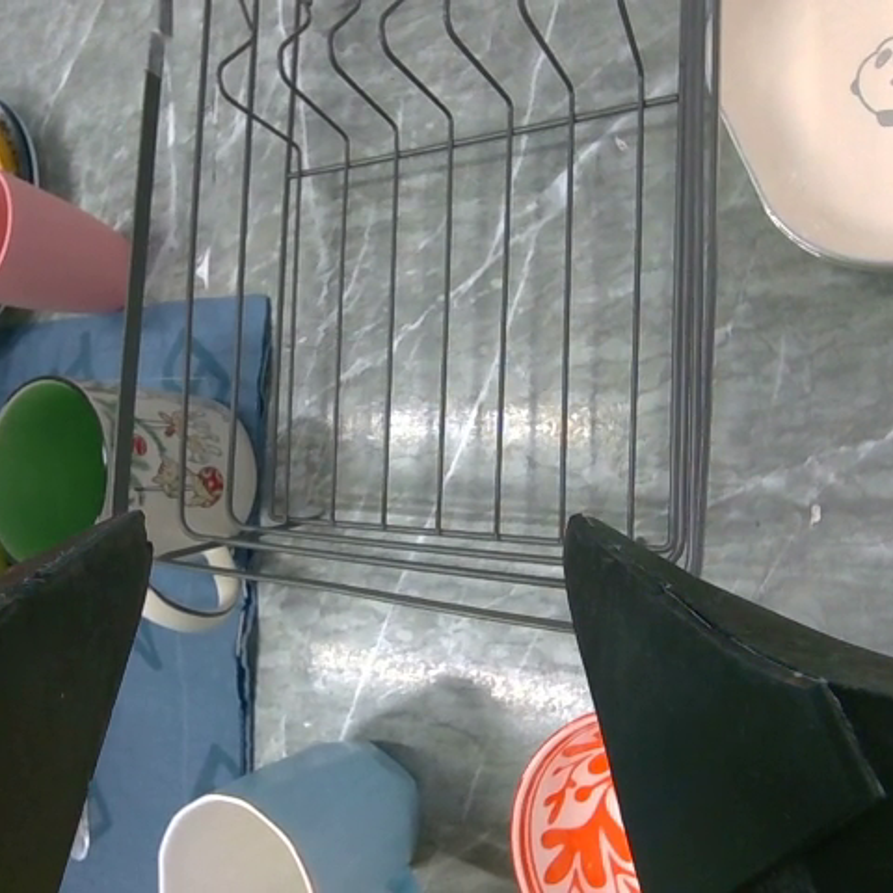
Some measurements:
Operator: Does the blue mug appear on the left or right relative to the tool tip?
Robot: Left
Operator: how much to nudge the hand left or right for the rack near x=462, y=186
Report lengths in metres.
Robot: 0.047m to the right
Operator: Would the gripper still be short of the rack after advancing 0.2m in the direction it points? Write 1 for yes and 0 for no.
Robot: 1
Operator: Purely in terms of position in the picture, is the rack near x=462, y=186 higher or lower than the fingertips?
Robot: Higher
